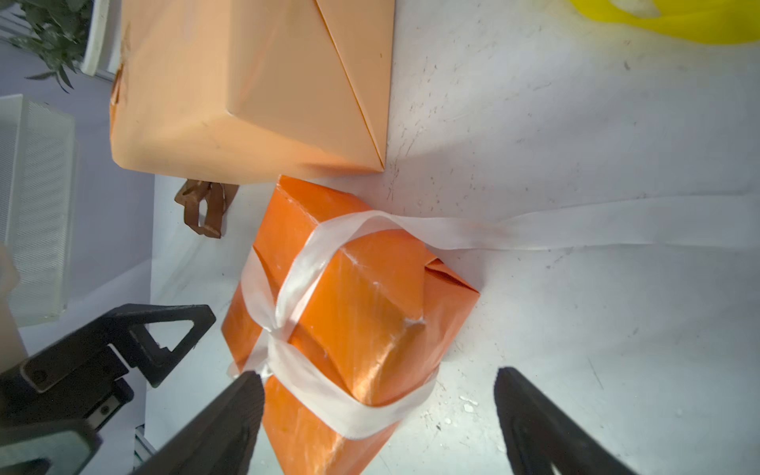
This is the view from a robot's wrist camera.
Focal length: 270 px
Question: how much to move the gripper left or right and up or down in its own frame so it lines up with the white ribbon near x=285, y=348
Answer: 5.0cm to the left; 2.9cm down

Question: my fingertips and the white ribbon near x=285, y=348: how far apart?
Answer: 7.0cm

